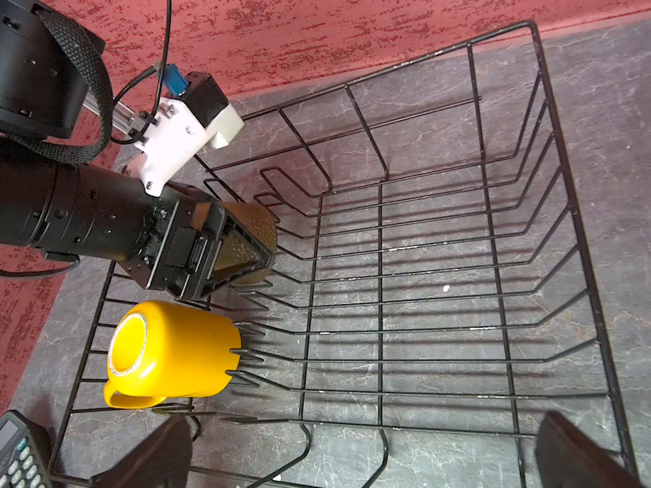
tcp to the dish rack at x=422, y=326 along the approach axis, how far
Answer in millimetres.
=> 211 millimetres
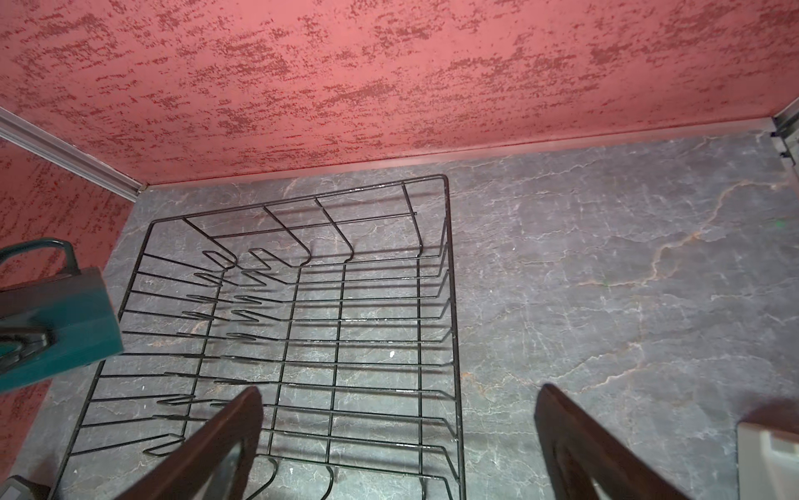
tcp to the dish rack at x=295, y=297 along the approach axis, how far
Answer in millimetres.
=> 286 millimetres
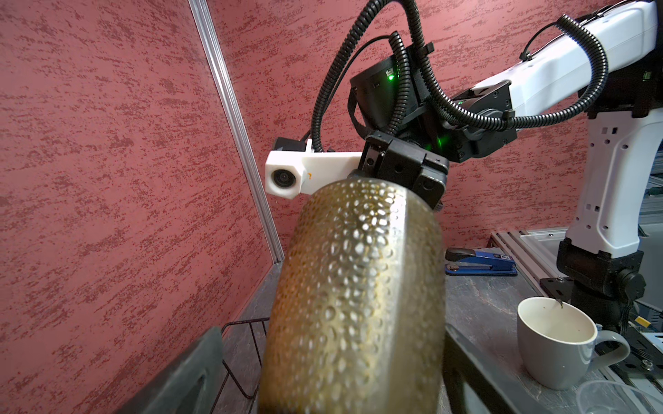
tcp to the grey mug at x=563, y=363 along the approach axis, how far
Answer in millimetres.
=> 127 millimetres
